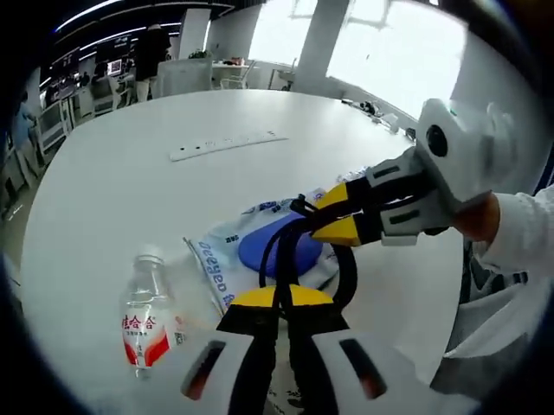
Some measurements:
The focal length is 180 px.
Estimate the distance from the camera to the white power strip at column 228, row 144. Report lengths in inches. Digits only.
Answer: 14.5
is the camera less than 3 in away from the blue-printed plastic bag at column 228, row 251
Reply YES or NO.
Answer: NO
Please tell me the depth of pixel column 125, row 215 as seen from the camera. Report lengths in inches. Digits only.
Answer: 7.5
